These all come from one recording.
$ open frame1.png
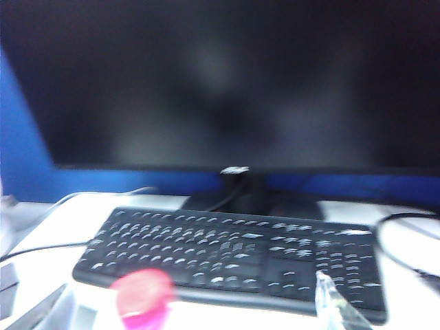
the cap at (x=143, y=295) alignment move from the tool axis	left: 1.4 in; down: 2.7 in
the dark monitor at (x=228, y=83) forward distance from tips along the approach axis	12.7 in
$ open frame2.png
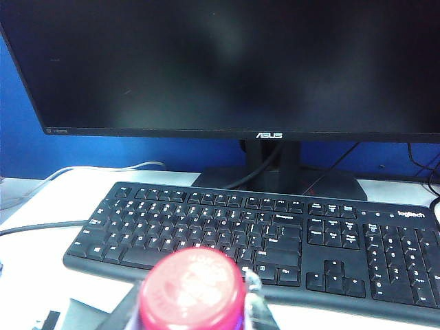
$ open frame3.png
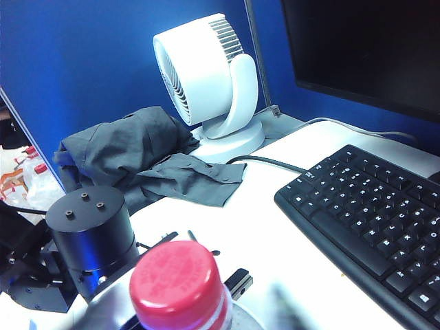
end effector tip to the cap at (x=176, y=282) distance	0.6 in
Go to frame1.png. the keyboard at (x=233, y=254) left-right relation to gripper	right
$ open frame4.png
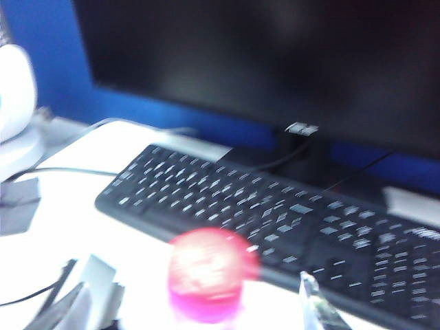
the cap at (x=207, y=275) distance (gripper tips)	0.5 in
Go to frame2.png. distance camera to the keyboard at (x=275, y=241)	14.7 in
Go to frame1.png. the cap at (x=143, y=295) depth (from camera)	6.8 in
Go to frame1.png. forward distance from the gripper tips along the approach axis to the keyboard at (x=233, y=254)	10.2 in
